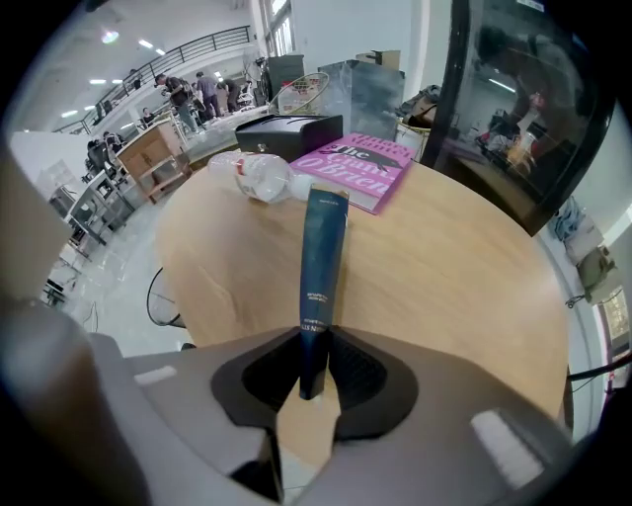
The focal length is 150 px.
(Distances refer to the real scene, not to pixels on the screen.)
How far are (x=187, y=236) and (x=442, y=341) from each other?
1.233ft

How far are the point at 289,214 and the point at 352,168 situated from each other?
4.88 inches

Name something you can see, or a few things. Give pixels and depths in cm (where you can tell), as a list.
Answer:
- pink book (355,167): 21.7 cm
- blue tube (323,266)

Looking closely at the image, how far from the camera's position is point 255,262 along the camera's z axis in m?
0.169

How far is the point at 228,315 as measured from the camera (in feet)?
0.452

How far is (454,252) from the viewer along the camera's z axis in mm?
160

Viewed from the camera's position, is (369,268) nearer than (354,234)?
Yes

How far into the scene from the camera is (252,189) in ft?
0.655

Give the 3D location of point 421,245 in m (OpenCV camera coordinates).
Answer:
(0.131, -0.013, 0.167)

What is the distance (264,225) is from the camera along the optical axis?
200mm

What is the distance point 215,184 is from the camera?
290 mm

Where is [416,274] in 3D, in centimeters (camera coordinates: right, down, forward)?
(11.0, 2.1, 14.8)

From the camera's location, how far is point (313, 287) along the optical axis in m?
0.102

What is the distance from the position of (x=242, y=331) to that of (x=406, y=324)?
159 millimetres

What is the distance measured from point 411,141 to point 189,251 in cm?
165.3

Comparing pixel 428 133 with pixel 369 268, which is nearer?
pixel 369 268

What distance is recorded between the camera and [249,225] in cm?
20.3
